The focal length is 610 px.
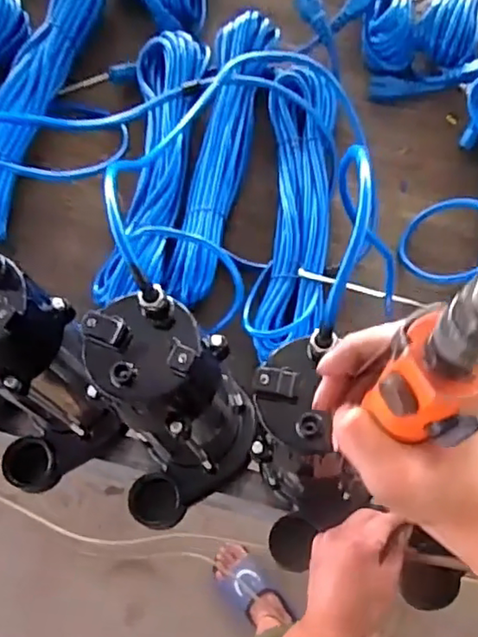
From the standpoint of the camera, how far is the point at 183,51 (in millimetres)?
820

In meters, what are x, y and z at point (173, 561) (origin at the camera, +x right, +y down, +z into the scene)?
(-0.155, 0.572, 1.344)

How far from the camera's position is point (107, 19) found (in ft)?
2.922

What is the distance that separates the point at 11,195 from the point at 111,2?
32.4cm

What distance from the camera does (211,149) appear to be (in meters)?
0.743

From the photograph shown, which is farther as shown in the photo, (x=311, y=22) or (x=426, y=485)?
(x=311, y=22)

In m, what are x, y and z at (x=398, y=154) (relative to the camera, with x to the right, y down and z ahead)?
(0.193, -0.184, 0.789)

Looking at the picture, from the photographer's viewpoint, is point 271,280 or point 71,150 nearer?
point 271,280

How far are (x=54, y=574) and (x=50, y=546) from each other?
0.067m

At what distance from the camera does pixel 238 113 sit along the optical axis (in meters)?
0.766

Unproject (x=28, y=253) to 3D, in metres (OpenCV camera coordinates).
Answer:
(-0.256, -0.067, 0.799)

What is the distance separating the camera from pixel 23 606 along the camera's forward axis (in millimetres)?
1290

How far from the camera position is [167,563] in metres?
1.344

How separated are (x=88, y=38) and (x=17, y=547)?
1.003 metres

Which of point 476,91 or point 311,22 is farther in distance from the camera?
point 311,22

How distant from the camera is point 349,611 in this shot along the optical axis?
452mm

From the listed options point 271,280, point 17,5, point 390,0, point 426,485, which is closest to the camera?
point 426,485

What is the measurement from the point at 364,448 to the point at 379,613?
268 mm

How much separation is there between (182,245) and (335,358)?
41.4 cm

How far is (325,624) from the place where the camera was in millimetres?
453

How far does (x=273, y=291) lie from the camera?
0.677 m

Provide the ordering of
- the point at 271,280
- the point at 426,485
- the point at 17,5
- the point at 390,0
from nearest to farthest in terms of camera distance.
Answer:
1. the point at 426,485
2. the point at 271,280
3. the point at 390,0
4. the point at 17,5

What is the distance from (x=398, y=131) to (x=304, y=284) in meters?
0.256
